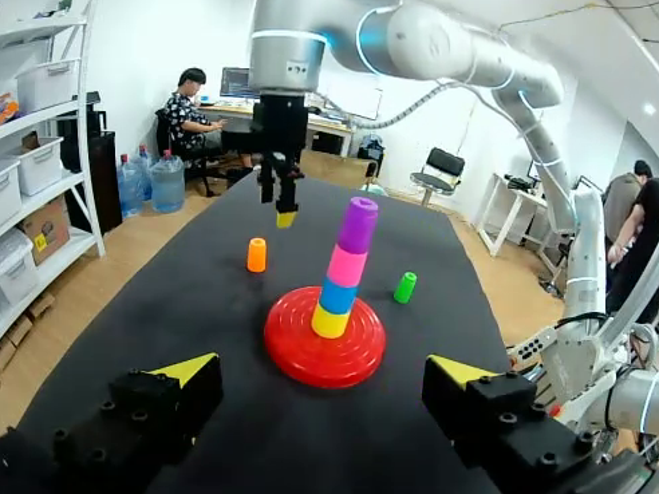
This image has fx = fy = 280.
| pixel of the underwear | No underwear visible |
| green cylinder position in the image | (405, 285) |
